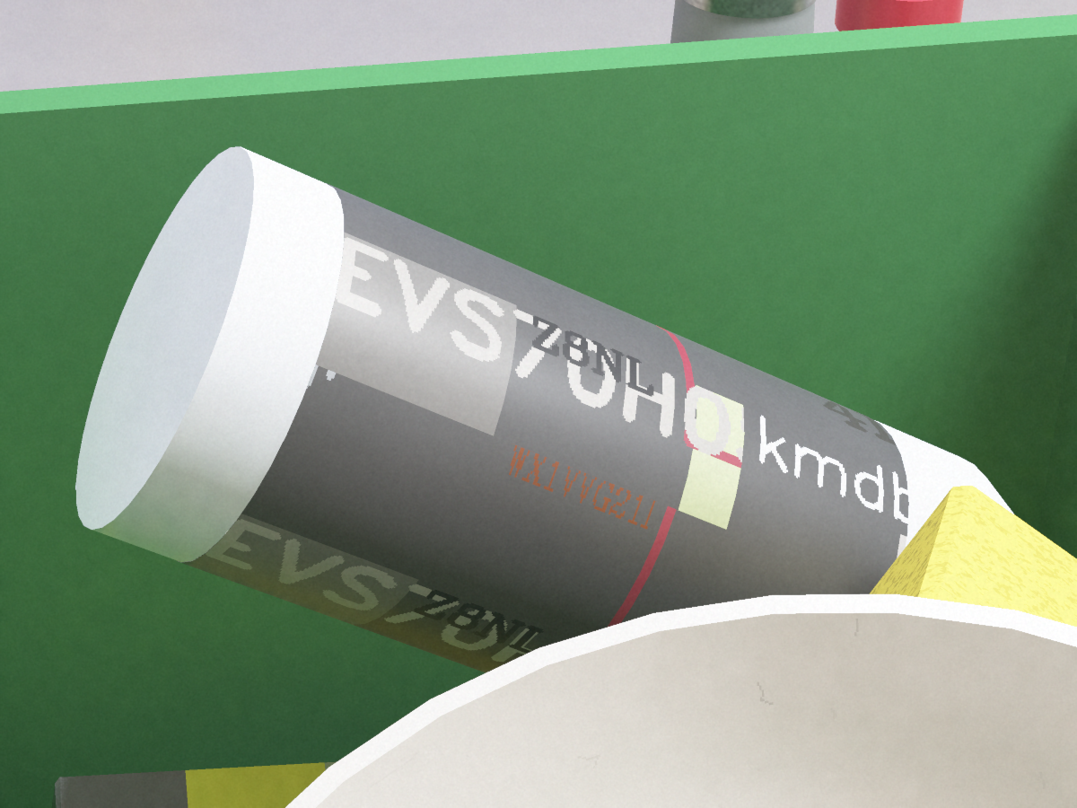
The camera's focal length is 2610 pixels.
(1) Estimate depth: the surface at (196, 593). Report lengths in cm. Tell me briefly.
Solution: Along the camera's viewing axis, the surface at (196, 593) is 53.2cm out.
(2) What's the as-the-crow-flies distance from the surface at (1067, 64) to the surface at (575, 40)? Report lengths in cm. Tell me briefly.
Solution: The direct distance between the surface at (1067, 64) and the surface at (575, 40) works out to 254.1cm.
(3) Looking at this photo, what's the depth of the surface at (575, 40)? Report lengths in cm. Tell me briefly.
Solution: Looking through the camera, the surface at (575, 40) is about 302.7cm away.
(4) Depth to the surface at (30, 789), please. Report lengths in cm. Tell me briefly.
Solution: The camera sees the surface at (30, 789) at a depth of 55.0cm.
(5) What distance is there between the surface at (196, 593) and the surface at (30, 789)? Report lengths in cm. Tell me briefly.
Solution: The distance of the surface at (196, 593) from the surface at (30, 789) is about 5.9cm.
(6) Checking: how far is the surface at (71, 680) from the surface at (157, 724)? Report lengths in cm. Tell me briefly.
Solution: The surface at (71, 680) and the surface at (157, 724) sit about 2.2cm from each other.
